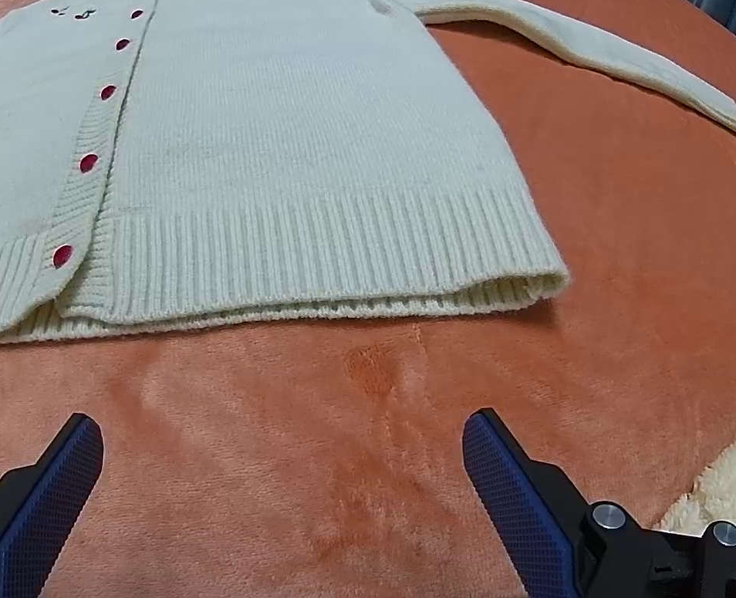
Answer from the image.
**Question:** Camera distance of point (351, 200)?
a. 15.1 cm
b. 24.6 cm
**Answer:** b.

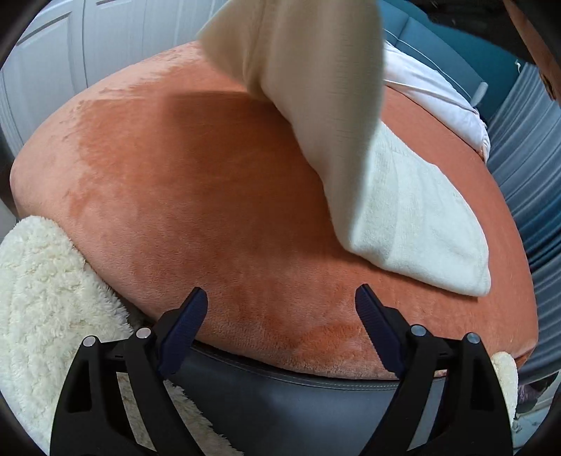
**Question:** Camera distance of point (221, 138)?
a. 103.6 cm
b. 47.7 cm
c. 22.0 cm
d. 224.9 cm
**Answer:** c.

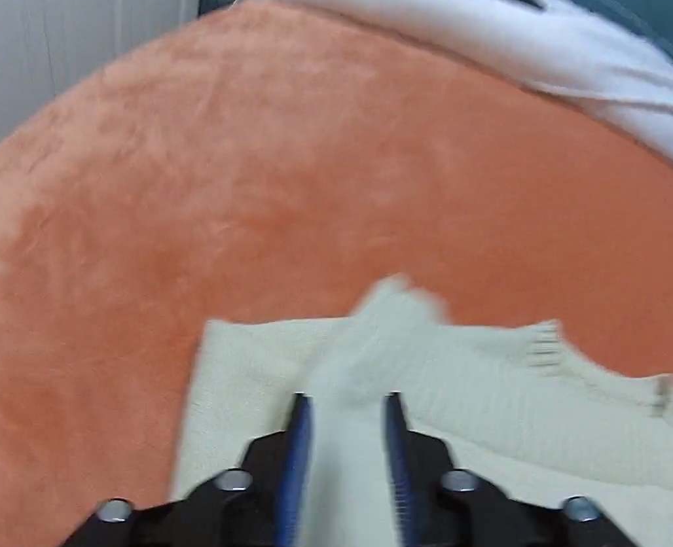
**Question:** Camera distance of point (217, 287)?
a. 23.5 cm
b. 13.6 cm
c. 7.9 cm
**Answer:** a.

